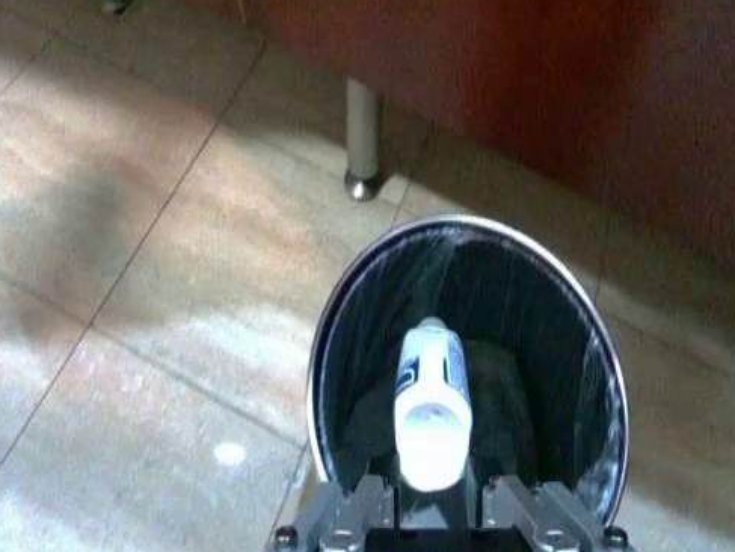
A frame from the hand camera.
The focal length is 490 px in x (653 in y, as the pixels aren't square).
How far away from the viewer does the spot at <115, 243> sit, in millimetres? 701 millimetres
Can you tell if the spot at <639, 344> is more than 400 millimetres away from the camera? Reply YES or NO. YES
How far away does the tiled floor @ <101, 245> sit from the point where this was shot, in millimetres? 700 millimetres
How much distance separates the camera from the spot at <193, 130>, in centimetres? 80 centimetres
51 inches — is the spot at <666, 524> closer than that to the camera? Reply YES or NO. YES
